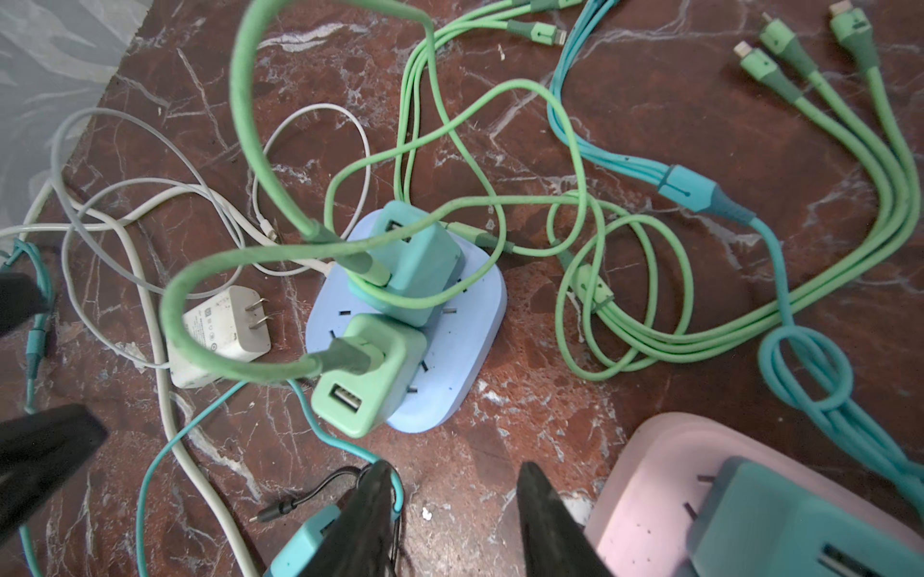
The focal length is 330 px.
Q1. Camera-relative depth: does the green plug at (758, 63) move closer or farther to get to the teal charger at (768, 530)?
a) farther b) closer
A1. b

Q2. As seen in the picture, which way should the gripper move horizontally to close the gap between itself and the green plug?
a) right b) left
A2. a

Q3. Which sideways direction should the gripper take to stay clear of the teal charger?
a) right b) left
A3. b

